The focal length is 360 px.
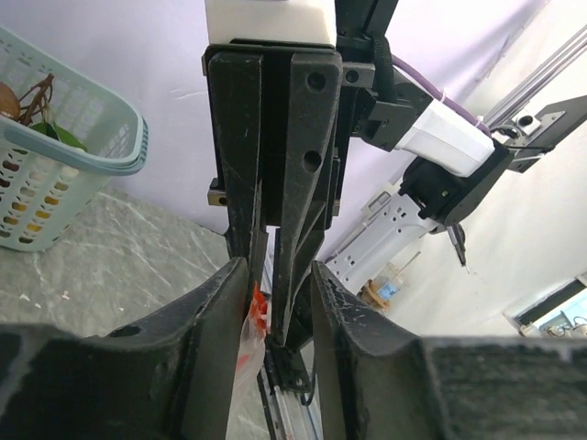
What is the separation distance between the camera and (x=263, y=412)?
503 millimetres

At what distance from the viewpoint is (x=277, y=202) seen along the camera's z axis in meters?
0.187

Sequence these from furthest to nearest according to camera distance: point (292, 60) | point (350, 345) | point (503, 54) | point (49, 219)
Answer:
1. point (503, 54)
2. point (49, 219)
3. point (292, 60)
4. point (350, 345)

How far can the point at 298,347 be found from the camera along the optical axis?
2.037 ft

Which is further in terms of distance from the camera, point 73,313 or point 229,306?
point 73,313

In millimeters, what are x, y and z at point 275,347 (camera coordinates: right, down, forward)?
(-28, 211, 602)

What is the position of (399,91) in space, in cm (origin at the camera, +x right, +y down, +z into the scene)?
(8.3, -10.2, 27.7)

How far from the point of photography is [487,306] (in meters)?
2.069

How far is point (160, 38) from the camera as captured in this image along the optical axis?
1.812 ft

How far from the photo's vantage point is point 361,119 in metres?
0.266

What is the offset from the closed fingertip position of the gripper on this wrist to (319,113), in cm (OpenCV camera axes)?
(1.0, -6.5, 0.3)

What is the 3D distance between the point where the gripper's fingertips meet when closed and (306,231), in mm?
29

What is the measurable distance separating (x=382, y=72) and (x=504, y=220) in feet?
4.867

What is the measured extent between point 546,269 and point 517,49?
1.627 m

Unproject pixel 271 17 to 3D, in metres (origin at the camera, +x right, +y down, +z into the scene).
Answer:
(-0.009, -0.087, 0.152)

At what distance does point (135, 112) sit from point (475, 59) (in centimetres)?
74.6

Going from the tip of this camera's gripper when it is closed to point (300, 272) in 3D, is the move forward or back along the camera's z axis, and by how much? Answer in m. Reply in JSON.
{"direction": "forward", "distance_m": 0.033}

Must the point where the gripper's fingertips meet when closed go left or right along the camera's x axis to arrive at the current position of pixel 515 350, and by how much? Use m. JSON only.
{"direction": "right", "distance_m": 0.020}

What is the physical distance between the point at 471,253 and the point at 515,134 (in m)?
0.895

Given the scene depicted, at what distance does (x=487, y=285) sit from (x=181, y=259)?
1766mm

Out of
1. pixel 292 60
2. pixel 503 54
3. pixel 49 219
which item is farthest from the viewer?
pixel 503 54

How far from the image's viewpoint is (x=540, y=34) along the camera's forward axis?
0.853 metres

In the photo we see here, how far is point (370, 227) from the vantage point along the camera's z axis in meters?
0.533

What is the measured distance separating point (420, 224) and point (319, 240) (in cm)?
32.9

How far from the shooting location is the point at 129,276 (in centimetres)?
51.1

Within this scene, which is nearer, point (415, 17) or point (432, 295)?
point (415, 17)

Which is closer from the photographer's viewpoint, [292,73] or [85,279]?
[292,73]
